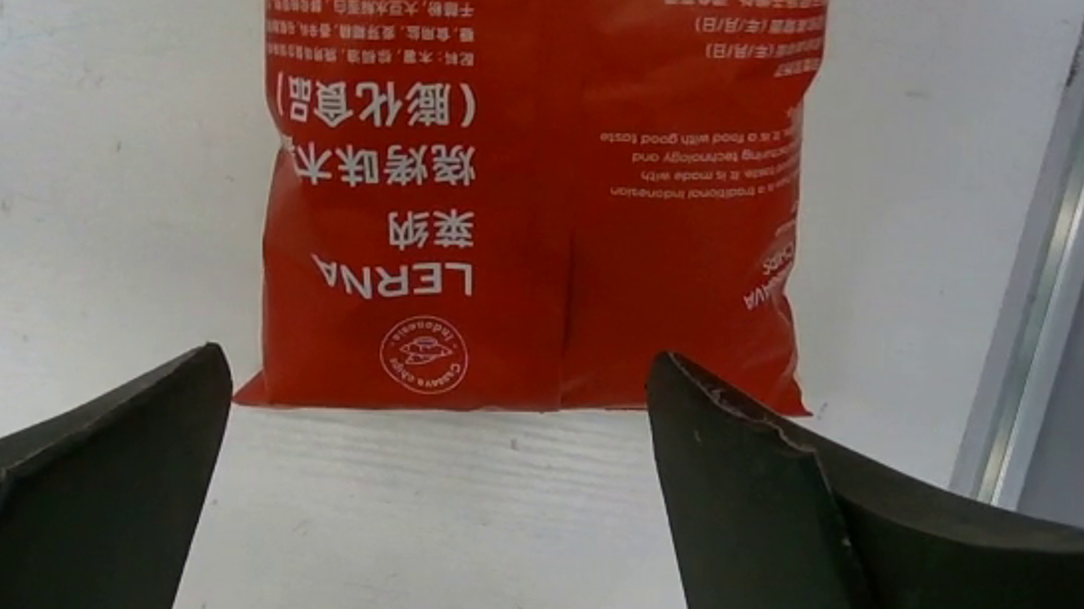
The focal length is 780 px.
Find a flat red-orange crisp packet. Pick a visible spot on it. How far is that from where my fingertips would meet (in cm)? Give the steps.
Where the fingertips would meet: pixel (437, 367), depth ≈ 14.9 cm
Flat red-orange crisp packet: pixel (551, 88), depth ≈ 18.1 cm
Ahead = object depth - fingertip depth = 18.1 - 14.9 = 3.2 cm
Right of the fingertips ≈ 2.5 cm
Down from the fingertips ≈ -6.1 cm
Total distance = sqrt(ahead^2 + right^2 + down^2) = sqrt(3.2^2 + 2.5^2 + (-6.1)^2) = 7.3 cm
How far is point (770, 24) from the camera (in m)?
0.17
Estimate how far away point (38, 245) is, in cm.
27.9
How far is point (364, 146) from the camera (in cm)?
19.4
